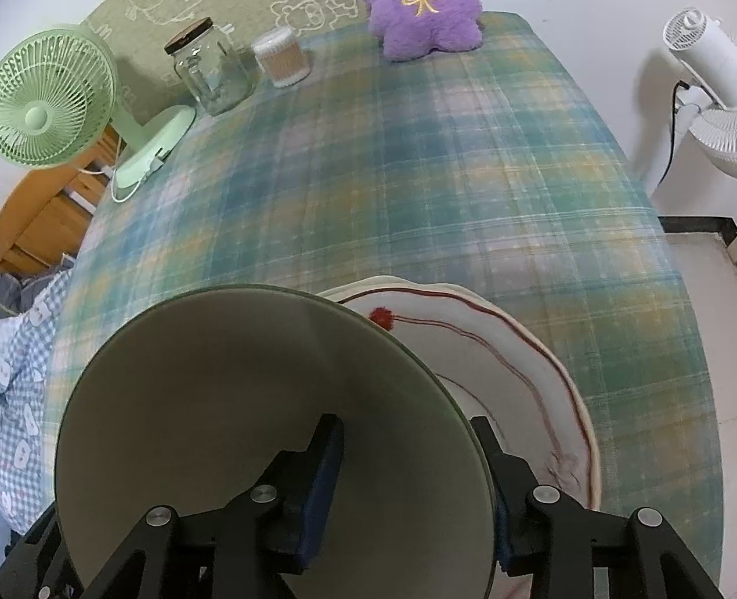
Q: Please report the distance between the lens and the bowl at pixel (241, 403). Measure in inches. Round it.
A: 5 in
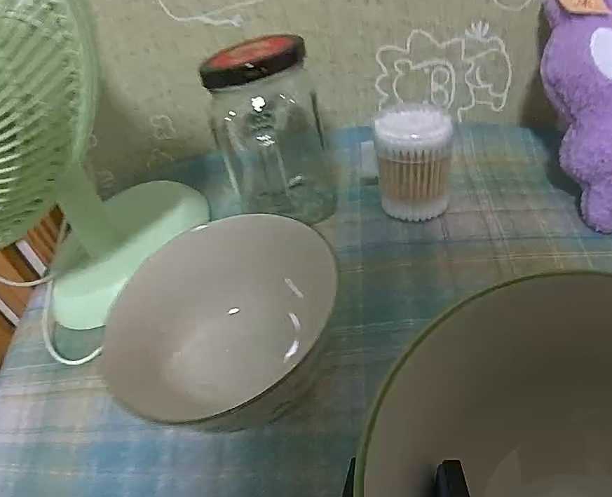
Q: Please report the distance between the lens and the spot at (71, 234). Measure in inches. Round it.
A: 16 in
